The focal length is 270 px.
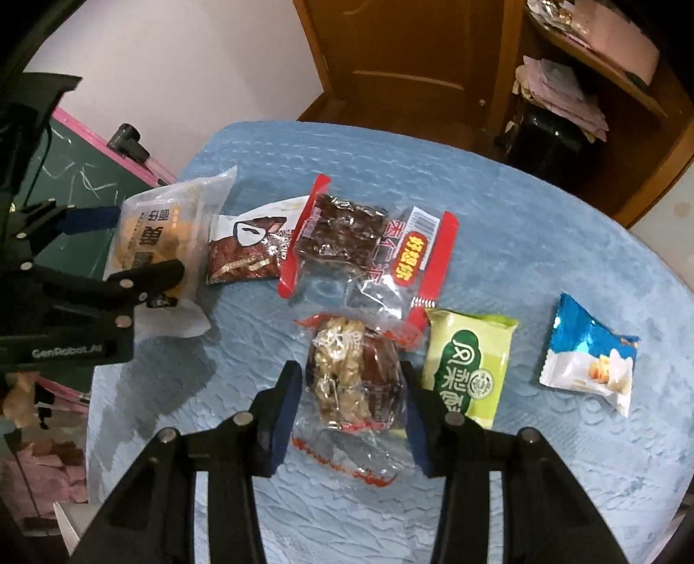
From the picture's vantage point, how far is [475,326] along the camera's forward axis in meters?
0.106

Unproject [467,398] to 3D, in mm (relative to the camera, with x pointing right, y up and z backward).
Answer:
(53, -44, -102)

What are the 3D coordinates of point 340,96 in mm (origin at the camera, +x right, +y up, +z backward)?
(-38, 1097, -1133)

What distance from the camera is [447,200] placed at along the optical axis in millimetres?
143

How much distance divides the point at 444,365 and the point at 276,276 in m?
0.099

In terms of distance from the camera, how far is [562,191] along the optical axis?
0.427ft

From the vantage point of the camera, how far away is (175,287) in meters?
0.133

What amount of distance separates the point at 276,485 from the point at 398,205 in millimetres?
176

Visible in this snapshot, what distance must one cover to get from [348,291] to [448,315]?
0.173ft

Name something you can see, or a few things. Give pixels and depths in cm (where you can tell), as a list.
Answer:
- blue-and-white packet (590, 360)
- green packet (468, 368): 10.4 cm
- clear walnut-date packet (347, 382)
- dark red-and-white packet (247, 247): 14.9 cm
- blue cloth-covered table (499, 208): 13.5 cm

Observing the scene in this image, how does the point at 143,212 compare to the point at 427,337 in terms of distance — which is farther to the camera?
the point at 143,212

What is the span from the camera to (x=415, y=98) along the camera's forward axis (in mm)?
976

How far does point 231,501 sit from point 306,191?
16.6 cm

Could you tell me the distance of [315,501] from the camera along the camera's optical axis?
0.111 meters

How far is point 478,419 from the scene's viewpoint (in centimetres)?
9.9

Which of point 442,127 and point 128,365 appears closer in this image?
point 128,365

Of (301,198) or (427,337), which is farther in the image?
(301,198)

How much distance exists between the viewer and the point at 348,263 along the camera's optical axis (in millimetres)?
128
